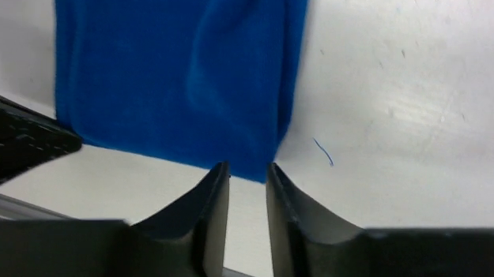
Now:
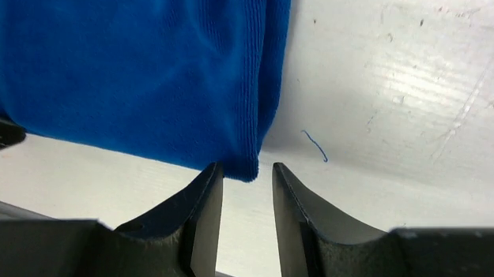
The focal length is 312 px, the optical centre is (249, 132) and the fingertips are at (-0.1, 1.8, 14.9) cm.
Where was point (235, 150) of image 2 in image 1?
[255, 156]
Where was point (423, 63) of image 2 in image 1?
[406, 84]
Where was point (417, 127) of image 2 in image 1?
[405, 134]
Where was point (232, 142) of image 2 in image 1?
[253, 150]
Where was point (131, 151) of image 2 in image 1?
[168, 157]
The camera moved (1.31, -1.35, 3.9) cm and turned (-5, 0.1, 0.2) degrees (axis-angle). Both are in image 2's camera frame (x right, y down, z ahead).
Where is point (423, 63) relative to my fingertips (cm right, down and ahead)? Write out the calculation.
Match in image 1: (406, 84)
Lens distortion: small
Without the rotation = (406, 84) rotated by (5, -0.1, -0.2) degrees = (408, 55)
Disparity in x = 408 − 423 = -15 px
Pixels from centre = 408 − 249 = 159 px
Depth = (focal length × move right − pixels from centre × move ahead) / disparity = (312 × 1.31 − 159 × 3.9) / (-15) = (408.72 − 620.1) / (-15) = -211.38 / (-15) = 14.1 cm
Right of the camera = (x − centre x) × depth / focal length = (423 − 249) × 14.1 / 312 = 7.9 cm
Down from the camera = (y − centre y) × depth / focal length = (63 − 132) × 14.1 / 312 = -3.1 cm
From the fingertips = (right, down, depth) − fingertips = (7.9, -3.1, 14.1) − (-0.1, 1.8, 14.9) = (8.0, -4.9, -0.8) cm
Would the fingertips close on that exact spot? no
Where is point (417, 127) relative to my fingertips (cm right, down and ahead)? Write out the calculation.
Match in image 1: (405, 134)
Lens distortion: small
Without the rotation = (405, 134) rotated by (5, -0.1, -0.2) degrees = (405, 106)
Disparity in y = 106 − 127 = -21 px
Pixels from centre = 106 − 132 = -26 px
Depth = (focal length × move down − pixels from centre × move ahead) / disparity = (312 × (-1.35) − (-26) × 3.9) / (-21) = (-421.2 − (-101.4)) / (-21) = -319.8 / (-21) = 15.2 cm
Right of the camera = (x − centre x) × depth / focal length = (417 − 249) × 15.2 / 312 = 8.2 cm
Down from the camera = (y − centre y) × depth / focal length = (127 − 132) × 15.2 / 312 = -0.2 cm
From the fingertips = (right, down, depth) − fingertips = (8.2, -0.2, 15.2) − (-0.1, 1.8, 14.9) = (8.3, -2.0, 0.3) cm
Would the fingertips close on that exact spot? no
